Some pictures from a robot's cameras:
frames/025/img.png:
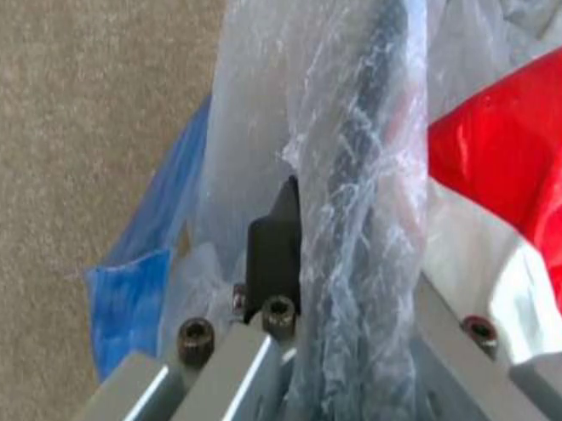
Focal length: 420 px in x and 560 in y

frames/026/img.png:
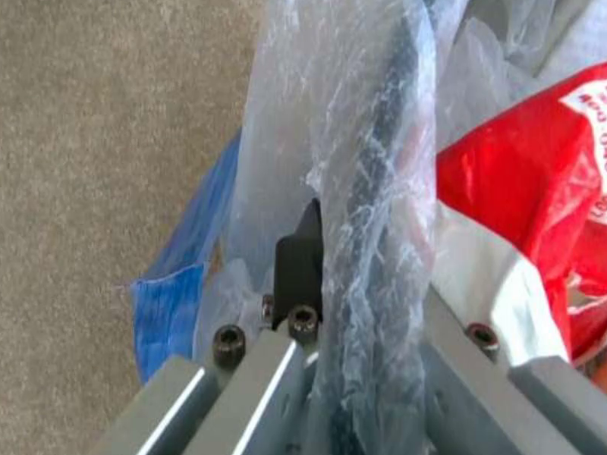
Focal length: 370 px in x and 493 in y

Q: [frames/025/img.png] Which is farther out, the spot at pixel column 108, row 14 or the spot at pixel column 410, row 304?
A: I think the spot at pixel column 108, row 14.
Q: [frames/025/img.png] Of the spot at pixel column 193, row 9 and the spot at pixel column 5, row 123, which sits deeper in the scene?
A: The spot at pixel column 193, row 9 is deeper.
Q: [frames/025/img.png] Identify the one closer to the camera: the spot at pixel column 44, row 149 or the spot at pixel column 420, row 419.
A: I'd say the spot at pixel column 420, row 419.
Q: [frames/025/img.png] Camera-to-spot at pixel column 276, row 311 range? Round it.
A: It's roughly 10 centimeters from the lens.
